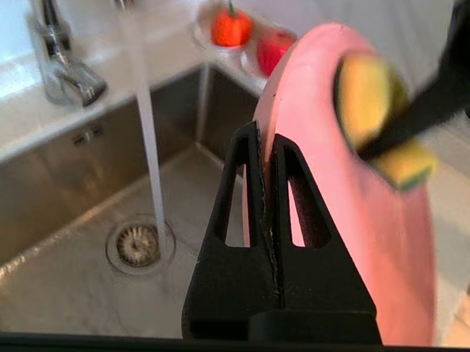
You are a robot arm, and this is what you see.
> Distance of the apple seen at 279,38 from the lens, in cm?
approximately 59.8 cm
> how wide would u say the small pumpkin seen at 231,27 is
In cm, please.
approximately 7.1 cm
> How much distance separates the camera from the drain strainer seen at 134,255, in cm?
approximately 65.5 cm
